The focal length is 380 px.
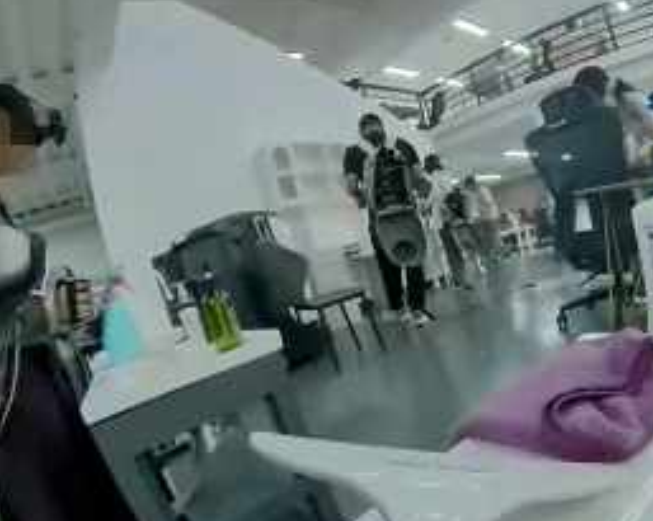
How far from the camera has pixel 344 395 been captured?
5.720 ft

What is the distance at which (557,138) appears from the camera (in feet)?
4.889

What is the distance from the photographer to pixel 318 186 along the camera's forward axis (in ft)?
12.727

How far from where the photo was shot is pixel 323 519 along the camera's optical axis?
805mm

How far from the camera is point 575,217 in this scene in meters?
1.501

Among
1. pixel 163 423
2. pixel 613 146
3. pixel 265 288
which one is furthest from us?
pixel 265 288

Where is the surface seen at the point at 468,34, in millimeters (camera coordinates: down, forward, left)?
(-4795, 7255, -2618)

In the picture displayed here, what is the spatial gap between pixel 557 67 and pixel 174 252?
5765 mm

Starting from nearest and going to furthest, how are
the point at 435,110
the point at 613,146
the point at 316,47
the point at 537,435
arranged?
the point at 537,435 → the point at 613,146 → the point at 435,110 → the point at 316,47

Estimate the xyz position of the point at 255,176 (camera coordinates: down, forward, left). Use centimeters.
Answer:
(-74.2, 354.8, 63.4)

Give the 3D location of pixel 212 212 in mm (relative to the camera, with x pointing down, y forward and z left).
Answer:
(-396, 3222, 919)

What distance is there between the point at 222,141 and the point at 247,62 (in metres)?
0.959

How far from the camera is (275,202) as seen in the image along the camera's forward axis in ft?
11.810

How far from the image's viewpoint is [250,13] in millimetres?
6548

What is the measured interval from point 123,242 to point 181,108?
49.32 inches

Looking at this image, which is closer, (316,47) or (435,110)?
(435,110)

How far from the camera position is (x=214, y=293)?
0.802m

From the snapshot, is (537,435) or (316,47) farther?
(316,47)

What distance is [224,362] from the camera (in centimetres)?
76.3

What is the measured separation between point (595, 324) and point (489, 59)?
19.116 ft

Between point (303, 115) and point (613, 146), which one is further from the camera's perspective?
point (303, 115)

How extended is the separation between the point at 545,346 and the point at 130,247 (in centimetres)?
264.9

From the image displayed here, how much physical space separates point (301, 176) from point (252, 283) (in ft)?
5.475
